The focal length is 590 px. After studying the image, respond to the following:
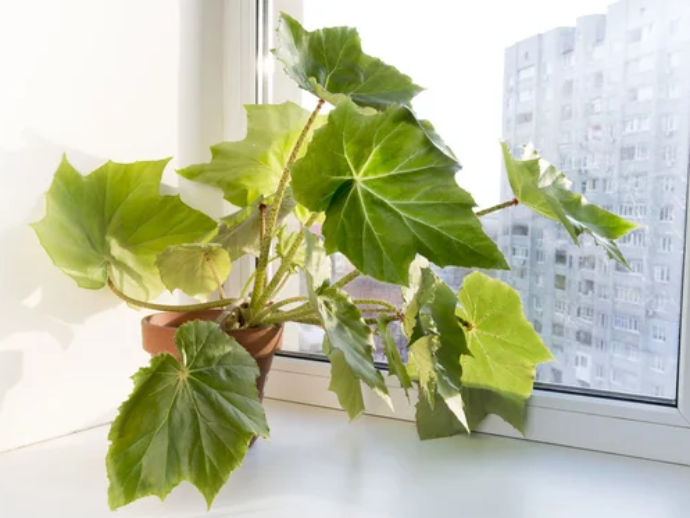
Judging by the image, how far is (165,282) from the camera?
0.82 m

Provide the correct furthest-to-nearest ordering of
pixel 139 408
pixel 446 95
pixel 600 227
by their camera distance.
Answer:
1. pixel 446 95
2. pixel 600 227
3. pixel 139 408

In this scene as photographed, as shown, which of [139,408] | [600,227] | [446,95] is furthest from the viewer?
[446,95]

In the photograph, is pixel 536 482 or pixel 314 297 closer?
pixel 314 297

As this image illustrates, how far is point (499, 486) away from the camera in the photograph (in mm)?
736

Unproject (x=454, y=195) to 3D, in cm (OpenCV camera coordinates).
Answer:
(11, -7, 60)

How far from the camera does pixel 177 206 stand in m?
0.87

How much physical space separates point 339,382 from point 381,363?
9.2 inches

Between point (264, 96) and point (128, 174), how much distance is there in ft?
1.31

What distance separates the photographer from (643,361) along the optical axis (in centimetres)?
86

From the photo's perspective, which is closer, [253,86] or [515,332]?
[515,332]

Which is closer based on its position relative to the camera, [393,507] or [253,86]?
[393,507]

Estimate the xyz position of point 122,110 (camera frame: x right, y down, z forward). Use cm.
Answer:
(-35, -23, 94)

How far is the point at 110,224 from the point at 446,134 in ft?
1.83

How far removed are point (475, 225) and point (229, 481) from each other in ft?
1.49

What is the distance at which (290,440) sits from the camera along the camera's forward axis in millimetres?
889

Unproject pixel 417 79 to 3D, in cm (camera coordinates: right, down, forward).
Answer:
(13, -31, 103)

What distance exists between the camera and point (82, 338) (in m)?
0.89

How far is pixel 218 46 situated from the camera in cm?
115

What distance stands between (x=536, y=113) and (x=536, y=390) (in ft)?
1.44

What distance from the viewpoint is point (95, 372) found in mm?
910

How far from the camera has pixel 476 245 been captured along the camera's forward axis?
0.60 m

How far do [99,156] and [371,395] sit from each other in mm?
578
